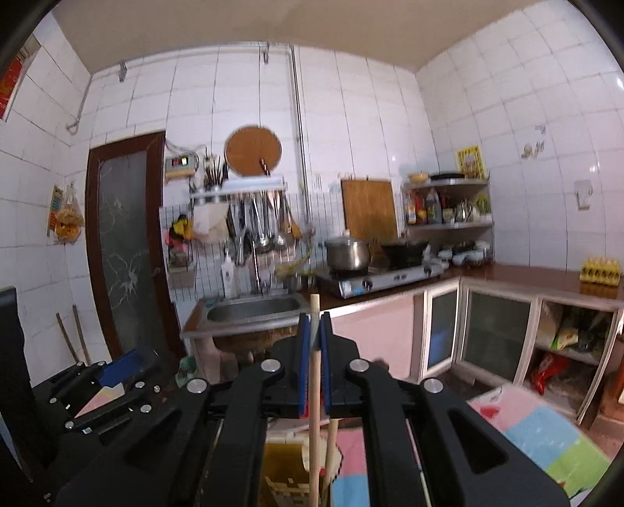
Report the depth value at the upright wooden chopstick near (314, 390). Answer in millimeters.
101 mm.
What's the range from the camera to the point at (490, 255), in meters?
1.473 m.
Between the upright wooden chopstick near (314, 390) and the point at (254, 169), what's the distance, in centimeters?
149.1 cm.
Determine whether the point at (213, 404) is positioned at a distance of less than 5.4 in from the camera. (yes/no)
Yes.
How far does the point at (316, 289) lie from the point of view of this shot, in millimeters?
1368 mm.
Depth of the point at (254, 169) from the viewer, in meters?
1.412 m.
